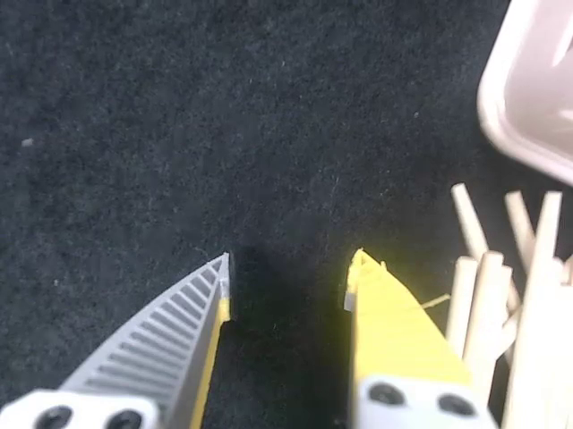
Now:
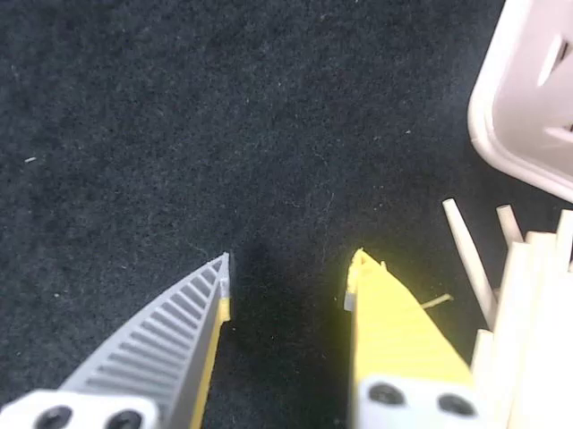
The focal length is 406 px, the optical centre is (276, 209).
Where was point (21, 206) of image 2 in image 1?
[18, 189]
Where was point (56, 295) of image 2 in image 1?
[56, 281]
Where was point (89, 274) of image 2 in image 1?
[88, 260]
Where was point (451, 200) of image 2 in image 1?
[461, 185]
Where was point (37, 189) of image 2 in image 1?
[34, 173]
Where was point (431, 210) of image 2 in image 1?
[439, 195]
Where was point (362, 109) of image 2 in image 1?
[369, 90]
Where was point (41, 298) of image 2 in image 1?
[41, 284]
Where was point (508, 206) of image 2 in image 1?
[518, 192]
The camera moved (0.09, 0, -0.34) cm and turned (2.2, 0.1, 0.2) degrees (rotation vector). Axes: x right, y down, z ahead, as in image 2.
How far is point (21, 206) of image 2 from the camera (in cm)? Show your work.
Same point in image 1: (18, 189)
Lens distortion: small
With the camera's turn undone = (18, 189) rotated by (-2.2, -0.1, -0.2) degrees = (17, 205)
Disparity in x = 17 - 21 = -4 px, too small to triangulate
Depth by eye ~ 12.6 cm
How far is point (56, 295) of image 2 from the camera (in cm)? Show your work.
Same point in image 1: (56, 281)
Lens distortion: small
With the camera's turn undone = (56, 281) rotated by (-2.2, -0.1, -0.2) degrees = (54, 298)
Disparity in y = 298 - 295 = 3 px, too small to triangulate
Depth by eye ~ 12.8 cm
